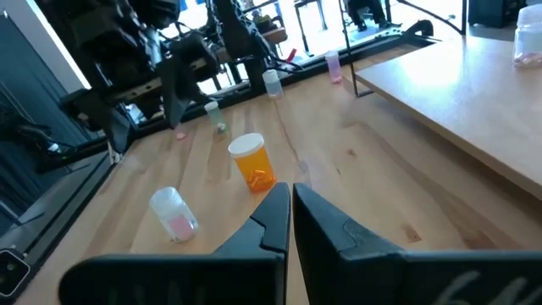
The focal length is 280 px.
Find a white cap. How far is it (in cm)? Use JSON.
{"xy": [246, 145], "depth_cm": 33.8}
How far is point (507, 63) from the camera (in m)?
0.340
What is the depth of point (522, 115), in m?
0.256
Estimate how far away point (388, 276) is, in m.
0.040
